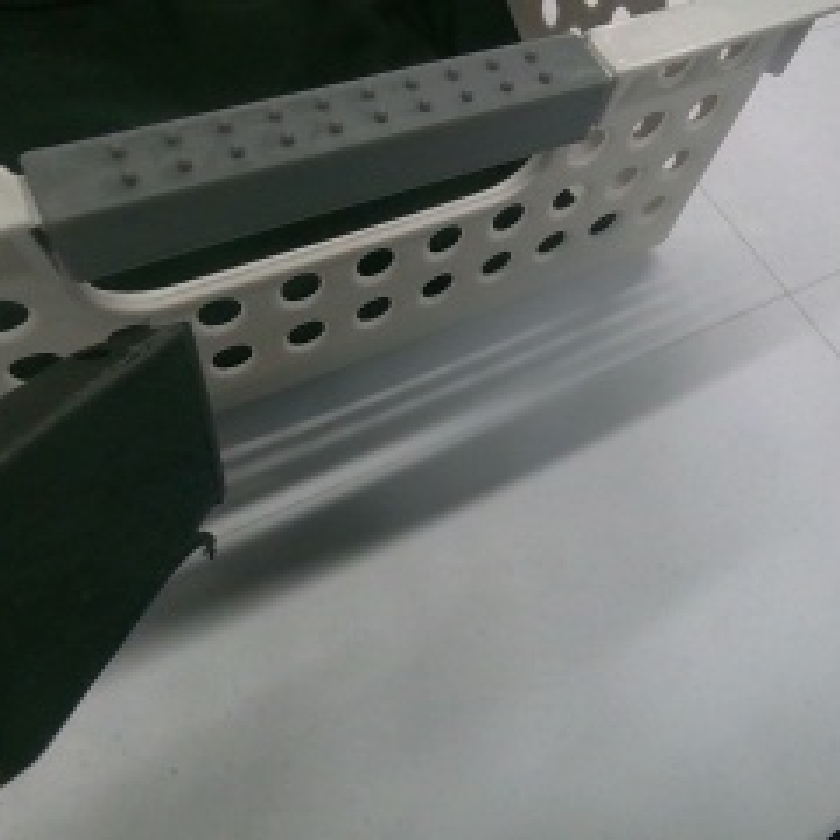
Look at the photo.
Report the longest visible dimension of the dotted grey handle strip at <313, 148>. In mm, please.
78 mm

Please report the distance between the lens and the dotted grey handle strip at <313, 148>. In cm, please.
9.6 cm

